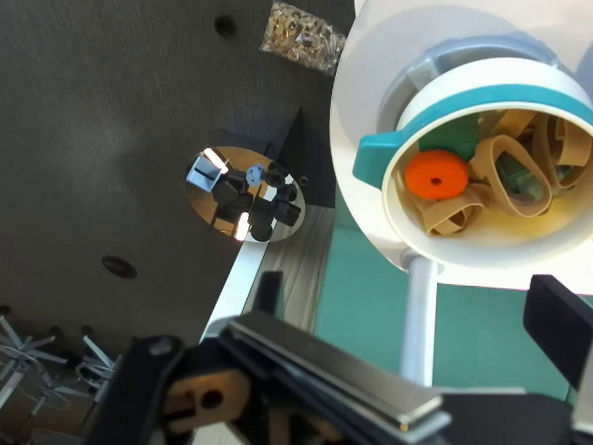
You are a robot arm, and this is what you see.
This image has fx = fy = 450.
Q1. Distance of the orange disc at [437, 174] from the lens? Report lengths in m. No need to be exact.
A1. About 0.26 m.

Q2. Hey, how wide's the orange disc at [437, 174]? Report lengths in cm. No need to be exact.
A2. About 4 cm.

